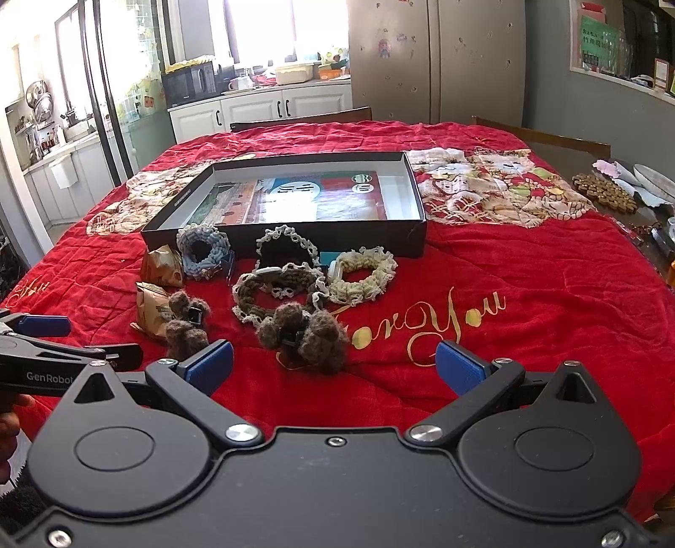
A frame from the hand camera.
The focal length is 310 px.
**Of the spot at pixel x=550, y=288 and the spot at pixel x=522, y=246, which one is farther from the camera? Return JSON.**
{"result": "spot at pixel x=522, y=246"}

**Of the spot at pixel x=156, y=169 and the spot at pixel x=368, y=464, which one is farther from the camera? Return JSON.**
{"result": "spot at pixel x=156, y=169"}

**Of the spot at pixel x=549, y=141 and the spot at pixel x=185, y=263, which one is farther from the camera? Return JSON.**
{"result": "spot at pixel x=549, y=141"}

